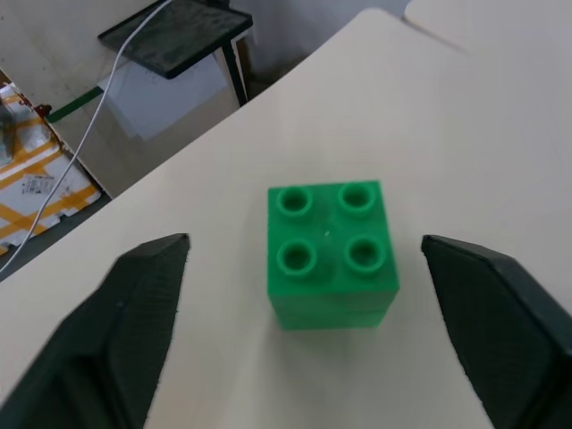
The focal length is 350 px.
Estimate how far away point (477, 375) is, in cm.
7.5
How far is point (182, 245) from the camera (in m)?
0.091
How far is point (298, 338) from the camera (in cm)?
11.8
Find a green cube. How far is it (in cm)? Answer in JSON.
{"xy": [332, 254], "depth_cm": 9.1}
